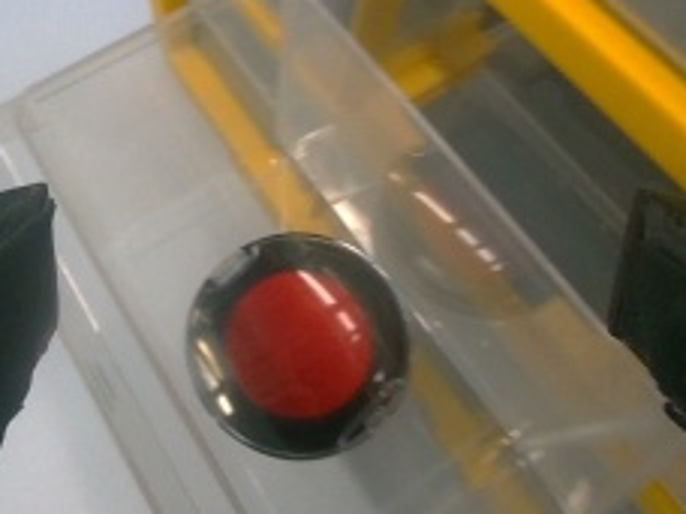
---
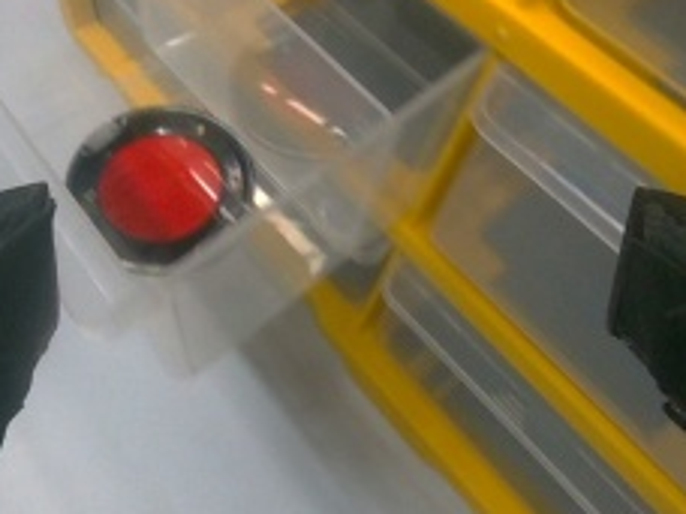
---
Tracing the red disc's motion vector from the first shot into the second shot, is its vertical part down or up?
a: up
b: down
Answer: a: up
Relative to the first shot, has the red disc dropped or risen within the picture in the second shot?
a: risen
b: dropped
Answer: a: risen
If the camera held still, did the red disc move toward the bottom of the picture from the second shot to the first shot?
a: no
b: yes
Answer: b: yes
